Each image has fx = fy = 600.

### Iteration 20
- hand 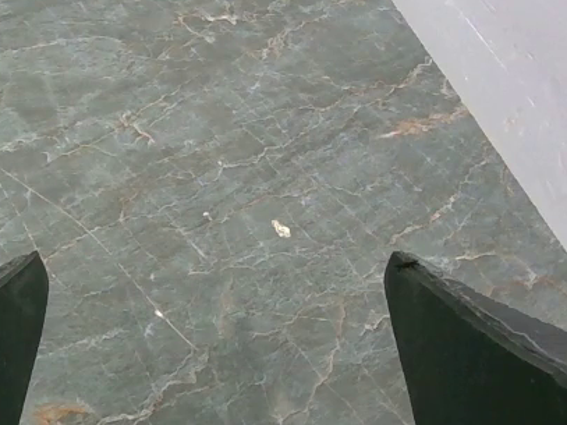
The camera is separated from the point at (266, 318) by 246 millimetres.

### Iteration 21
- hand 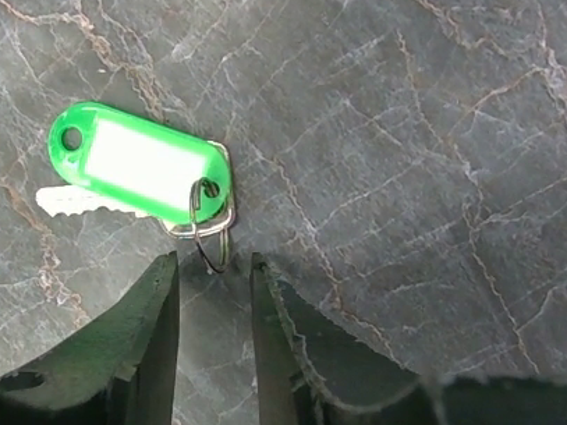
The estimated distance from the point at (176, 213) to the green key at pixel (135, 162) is 16 millimetres.
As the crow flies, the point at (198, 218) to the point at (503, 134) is 75 millimetres.
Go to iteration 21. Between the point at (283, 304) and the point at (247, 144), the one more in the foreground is the point at (283, 304).

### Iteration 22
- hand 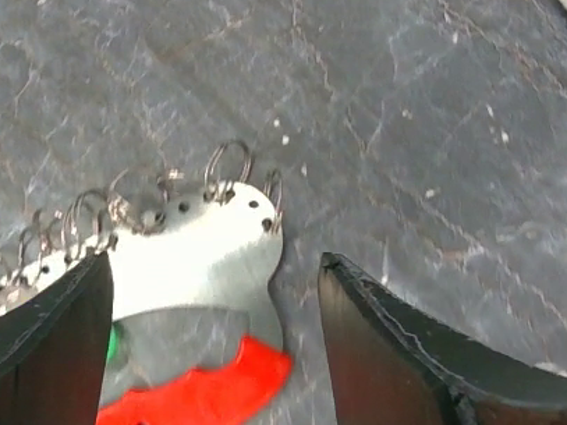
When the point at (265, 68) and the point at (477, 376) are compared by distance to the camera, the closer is the point at (477, 376).
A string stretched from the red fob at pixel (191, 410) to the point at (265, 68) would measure 130 millimetres.

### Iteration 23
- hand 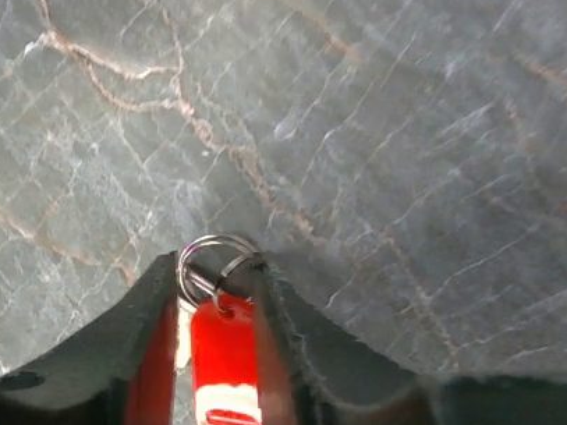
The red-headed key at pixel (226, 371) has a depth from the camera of 145 millimetres.
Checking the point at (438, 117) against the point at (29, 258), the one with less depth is the point at (438, 117).
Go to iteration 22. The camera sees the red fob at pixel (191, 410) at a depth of 215 millimetres.
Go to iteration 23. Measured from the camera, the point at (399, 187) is 151 millimetres away.

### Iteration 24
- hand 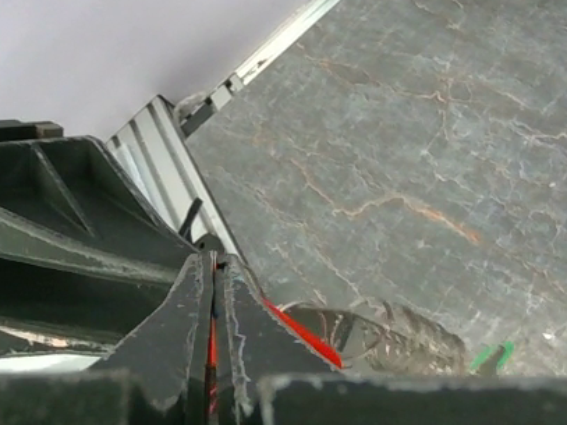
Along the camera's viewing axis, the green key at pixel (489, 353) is 424 millimetres out.
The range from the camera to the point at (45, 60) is 602 millimetres.

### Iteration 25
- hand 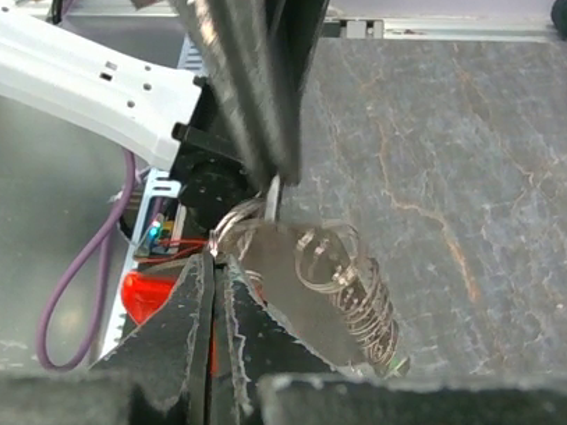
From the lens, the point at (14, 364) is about 485 millimetres away.
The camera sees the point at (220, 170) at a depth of 421 millimetres.
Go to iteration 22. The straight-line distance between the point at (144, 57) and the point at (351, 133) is 88 millimetres.
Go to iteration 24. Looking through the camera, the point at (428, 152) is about 501 millimetres away.
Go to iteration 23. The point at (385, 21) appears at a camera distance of 144 millimetres.
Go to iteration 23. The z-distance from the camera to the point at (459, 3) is 141 millimetres.
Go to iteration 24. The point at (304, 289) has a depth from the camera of 513 millimetres.
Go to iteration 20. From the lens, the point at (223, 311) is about 242 millimetres away.
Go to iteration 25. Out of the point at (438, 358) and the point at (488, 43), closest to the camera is the point at (438, 358).
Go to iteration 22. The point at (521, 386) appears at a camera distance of 74 millimetres.
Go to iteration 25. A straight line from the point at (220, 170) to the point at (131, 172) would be 179 millimetres long.
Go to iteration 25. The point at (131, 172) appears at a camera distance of 568 millimetres.
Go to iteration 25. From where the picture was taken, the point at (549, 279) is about 509 millimetres away.
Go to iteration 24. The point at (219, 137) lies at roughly 627 millimetres from the camera.
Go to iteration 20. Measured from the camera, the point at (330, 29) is 378 millimetres away.
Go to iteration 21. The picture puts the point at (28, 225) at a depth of 156 millimetres.
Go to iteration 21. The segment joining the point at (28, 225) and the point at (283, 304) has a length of 84 millimetres.
